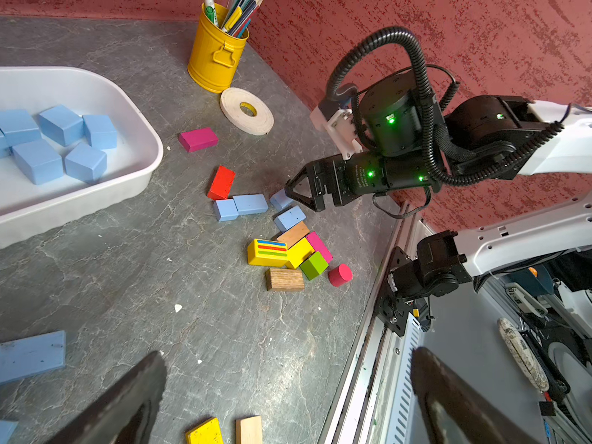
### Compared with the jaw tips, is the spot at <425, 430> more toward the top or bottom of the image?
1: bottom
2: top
1

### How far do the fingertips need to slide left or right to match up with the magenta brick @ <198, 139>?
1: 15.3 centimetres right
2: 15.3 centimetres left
2

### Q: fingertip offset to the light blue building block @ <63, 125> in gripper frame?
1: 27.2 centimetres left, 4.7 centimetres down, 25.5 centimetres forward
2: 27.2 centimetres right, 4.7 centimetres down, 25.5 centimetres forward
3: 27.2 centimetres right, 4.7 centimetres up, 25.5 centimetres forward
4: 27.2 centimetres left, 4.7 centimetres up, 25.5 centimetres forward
4

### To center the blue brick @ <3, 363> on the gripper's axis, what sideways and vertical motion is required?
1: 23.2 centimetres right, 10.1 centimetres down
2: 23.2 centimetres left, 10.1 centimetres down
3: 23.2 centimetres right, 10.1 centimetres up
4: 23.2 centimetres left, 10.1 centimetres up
2

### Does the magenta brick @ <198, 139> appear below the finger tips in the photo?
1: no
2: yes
1

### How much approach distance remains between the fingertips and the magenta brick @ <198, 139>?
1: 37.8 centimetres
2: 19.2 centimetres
1

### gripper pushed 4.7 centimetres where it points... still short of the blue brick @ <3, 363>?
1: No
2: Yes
2

